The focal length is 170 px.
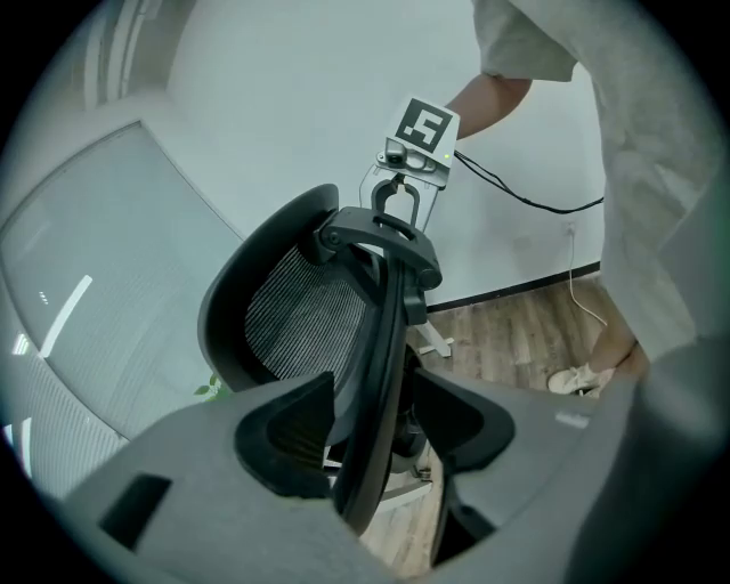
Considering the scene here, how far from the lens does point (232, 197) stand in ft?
2.748

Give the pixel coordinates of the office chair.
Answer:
(294,322)

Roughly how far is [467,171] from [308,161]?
713 mm

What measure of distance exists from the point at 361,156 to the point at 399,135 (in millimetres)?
603

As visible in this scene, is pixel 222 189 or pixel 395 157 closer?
pixel 395 157

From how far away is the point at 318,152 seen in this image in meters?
0.639

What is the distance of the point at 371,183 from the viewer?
0.220 meters

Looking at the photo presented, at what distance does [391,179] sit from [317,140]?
694 millimetres

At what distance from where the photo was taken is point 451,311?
1.245 m

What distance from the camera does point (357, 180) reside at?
2.315 feet

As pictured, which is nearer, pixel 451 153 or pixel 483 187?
pixel 451 153

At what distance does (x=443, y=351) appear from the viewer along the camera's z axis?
101.6 centimetres

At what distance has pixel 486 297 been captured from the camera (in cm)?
105.4

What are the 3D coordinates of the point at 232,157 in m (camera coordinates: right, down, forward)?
(-0.793, -0.783, 0.696)

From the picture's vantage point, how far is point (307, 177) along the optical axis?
0.737 metres

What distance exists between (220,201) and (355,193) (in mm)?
874

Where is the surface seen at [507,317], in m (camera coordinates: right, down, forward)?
(0.886, 0.166, 0.916)

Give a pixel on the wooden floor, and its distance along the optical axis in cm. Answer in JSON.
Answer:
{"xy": [501, 343], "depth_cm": 85.0}

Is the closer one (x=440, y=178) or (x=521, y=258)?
(x=440, y=178)
